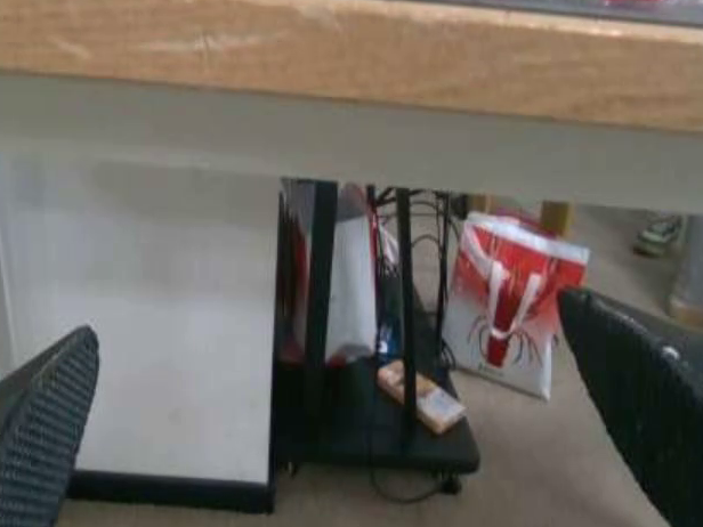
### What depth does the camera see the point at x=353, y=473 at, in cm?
114.7 centimeters

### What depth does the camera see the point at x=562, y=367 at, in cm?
160.0 centimeters

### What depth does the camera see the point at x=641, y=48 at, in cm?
17.1 centimeters

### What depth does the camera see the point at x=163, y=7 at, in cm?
15.4 centimeters

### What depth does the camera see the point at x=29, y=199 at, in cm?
80.3 centimeters

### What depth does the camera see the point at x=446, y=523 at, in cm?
108.6 centimeters

